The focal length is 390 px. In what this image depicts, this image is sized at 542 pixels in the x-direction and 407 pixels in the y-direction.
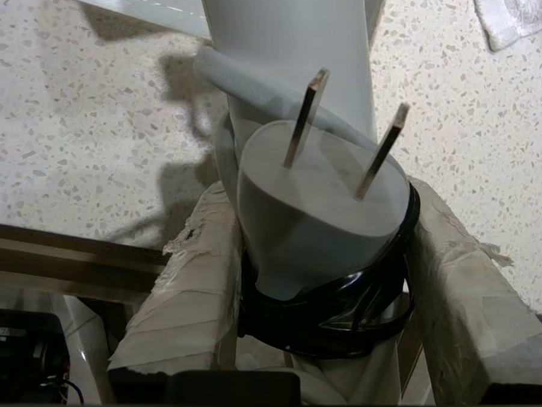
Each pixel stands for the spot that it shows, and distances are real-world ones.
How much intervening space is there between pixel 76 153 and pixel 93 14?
0.252ft

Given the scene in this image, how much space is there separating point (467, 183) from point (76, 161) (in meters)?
0.260

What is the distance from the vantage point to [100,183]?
239mm

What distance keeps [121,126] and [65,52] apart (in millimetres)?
47

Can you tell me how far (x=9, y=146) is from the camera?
225 mm

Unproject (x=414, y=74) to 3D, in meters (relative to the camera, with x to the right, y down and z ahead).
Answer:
(0.093, -0.084, 0.247)

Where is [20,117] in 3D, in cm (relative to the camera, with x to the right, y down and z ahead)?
(-13.9, -4.8, 22.3)

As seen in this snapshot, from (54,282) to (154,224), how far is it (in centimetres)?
7.2

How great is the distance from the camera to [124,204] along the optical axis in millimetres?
244

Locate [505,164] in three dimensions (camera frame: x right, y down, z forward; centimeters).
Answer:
(17.1, -2.8, 27.3)

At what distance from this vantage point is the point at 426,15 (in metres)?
0.238

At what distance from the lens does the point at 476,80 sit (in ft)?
0.830

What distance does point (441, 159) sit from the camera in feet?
0.872

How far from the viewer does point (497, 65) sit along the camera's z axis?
0.252 metres

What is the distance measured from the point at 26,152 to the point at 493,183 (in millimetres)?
307

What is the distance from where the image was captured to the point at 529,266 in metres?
0.301

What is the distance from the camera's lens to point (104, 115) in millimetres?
229

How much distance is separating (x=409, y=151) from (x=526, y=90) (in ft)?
0.303
